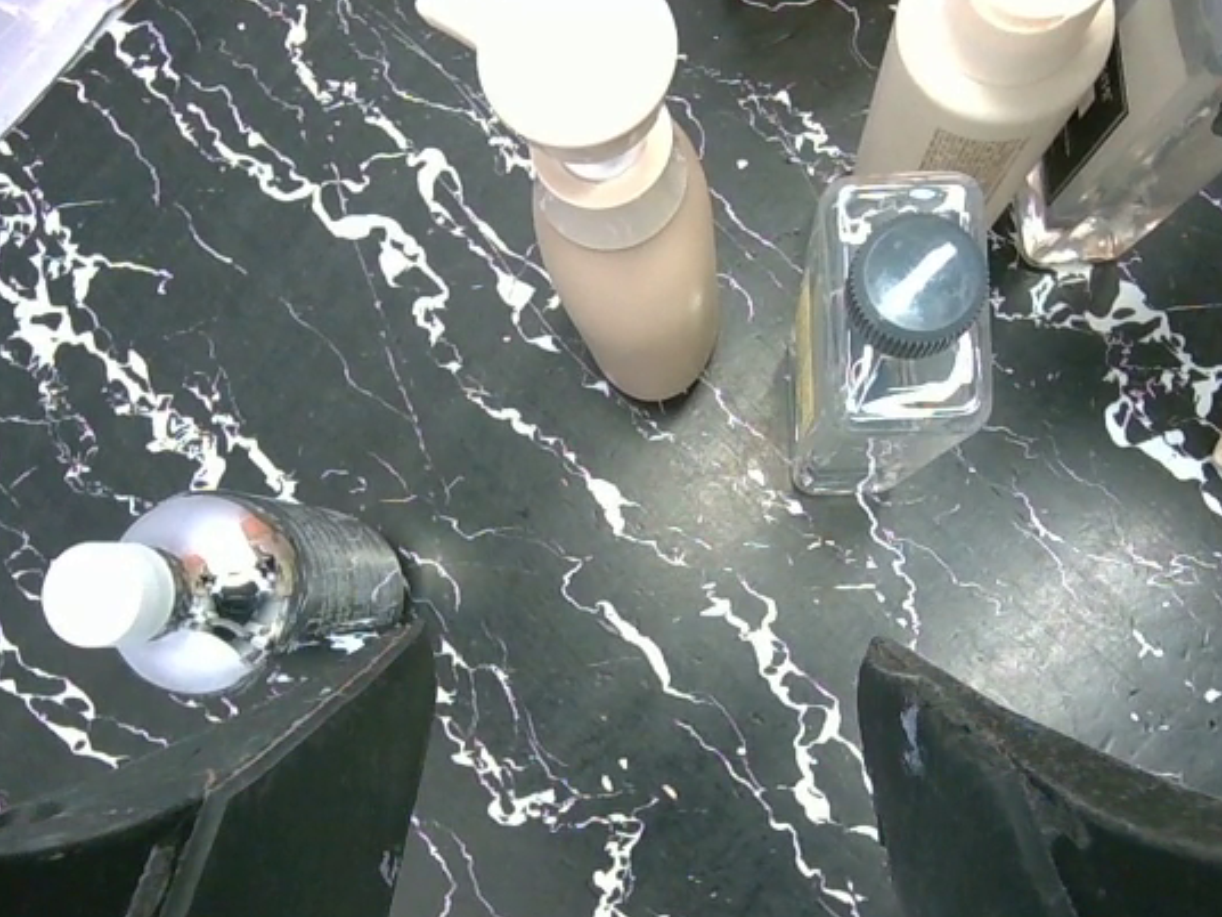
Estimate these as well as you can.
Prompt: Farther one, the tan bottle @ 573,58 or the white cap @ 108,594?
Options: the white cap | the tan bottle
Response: the white cap

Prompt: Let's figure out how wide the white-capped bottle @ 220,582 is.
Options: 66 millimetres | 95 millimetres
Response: 66 millimetres

